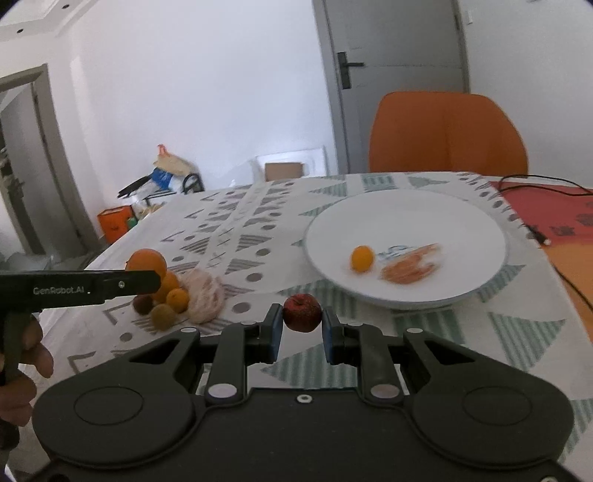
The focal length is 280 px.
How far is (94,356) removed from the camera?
215 millimetres

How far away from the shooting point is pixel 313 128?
1.62 metres

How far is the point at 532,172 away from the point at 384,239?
3.408 feet

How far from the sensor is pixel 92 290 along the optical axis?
0.13 meters

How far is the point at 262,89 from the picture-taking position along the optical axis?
60.31 inches

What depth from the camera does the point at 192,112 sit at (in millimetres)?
1667

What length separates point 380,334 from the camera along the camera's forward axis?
8.8 centimetres

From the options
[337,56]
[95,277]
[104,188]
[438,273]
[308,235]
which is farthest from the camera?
[104,188]

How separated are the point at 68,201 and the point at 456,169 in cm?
306.2

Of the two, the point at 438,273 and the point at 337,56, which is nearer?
the point at 438,273

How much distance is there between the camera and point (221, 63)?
1.46m

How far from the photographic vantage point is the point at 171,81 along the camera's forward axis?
155.5cm

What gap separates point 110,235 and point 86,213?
357 mm

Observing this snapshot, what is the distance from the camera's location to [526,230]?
252 mm

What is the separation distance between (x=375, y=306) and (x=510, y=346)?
0.410 ft

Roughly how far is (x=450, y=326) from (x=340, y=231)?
16.1 cm

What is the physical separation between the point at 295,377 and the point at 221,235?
0.25m

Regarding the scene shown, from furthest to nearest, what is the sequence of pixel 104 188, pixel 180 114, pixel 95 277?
pixel 104 188
pixel 180 114
pixel 95 277

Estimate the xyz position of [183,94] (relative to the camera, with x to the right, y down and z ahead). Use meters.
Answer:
(-0.851, -1.055, 1.602)

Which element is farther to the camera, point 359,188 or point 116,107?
point 116,107

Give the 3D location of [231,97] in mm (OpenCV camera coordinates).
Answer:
(-480, -965, 1583)

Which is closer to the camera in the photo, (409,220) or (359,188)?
(409,220)

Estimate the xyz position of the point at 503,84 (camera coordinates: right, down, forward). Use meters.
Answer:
(0.933, -0.754, 0.882)
